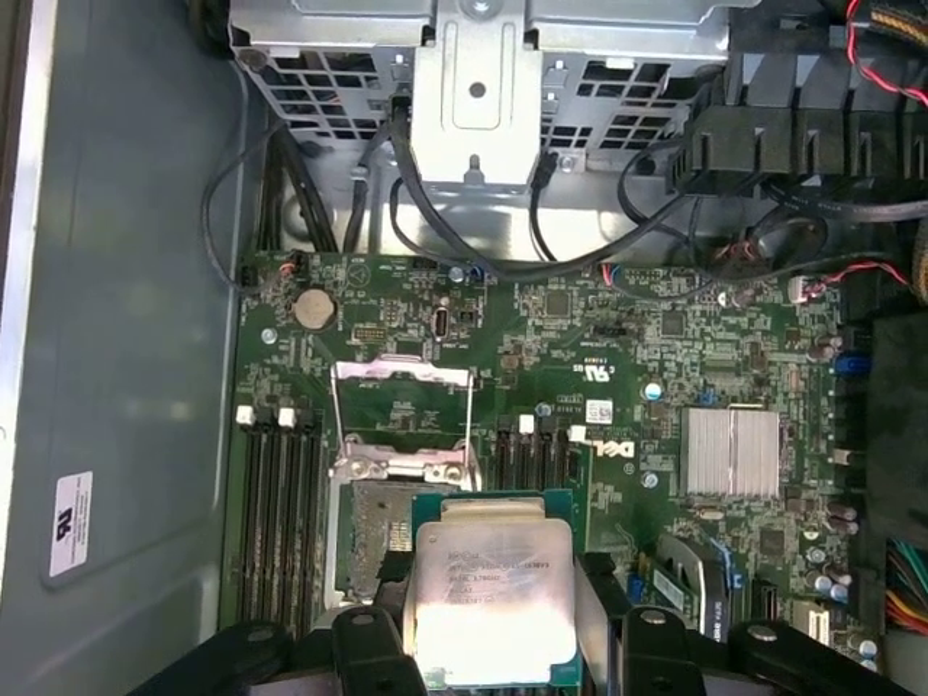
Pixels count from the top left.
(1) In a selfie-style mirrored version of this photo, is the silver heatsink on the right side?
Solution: no
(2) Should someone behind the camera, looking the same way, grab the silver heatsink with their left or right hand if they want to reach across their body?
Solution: left
